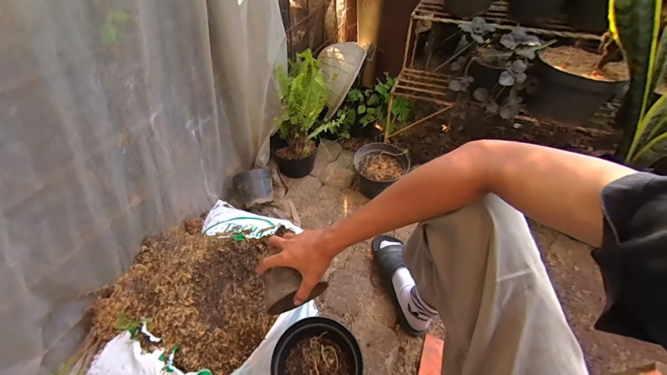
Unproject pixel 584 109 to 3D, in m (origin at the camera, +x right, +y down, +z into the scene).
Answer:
(0.688, -0.214, 0.822)

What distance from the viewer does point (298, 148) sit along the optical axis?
101.9 cm

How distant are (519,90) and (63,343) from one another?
126.6cm

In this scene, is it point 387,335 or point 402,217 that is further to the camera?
point 387,335

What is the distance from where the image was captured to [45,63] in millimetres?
440

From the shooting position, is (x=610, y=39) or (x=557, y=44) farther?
(x=557, y=44)

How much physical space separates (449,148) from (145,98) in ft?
3.728

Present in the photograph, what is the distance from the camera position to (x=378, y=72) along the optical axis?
1.170 meters

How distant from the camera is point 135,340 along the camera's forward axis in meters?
0.588

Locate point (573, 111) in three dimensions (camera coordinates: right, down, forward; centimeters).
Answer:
(66.6, -21.2, 83.5)

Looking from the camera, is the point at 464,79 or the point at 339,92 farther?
the point at 339,92

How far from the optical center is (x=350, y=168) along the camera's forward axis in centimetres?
110.0

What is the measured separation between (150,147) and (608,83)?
1101mm

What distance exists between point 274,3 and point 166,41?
0.905ft

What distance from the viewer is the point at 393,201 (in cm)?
40.8

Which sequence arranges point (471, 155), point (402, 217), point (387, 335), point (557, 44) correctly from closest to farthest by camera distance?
point (471, 155)
point (402, 217)
point (387, 335)
point (557, 44)

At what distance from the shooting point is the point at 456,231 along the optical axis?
1.293 feet

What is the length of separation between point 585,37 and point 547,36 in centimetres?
10.4

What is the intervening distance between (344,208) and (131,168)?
59.0 centimetres

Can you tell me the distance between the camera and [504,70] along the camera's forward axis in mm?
816

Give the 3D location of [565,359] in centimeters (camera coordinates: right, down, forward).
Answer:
(27.2, 20.2, 35.2)

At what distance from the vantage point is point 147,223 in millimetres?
732

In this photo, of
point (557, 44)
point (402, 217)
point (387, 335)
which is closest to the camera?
point (402, 217)
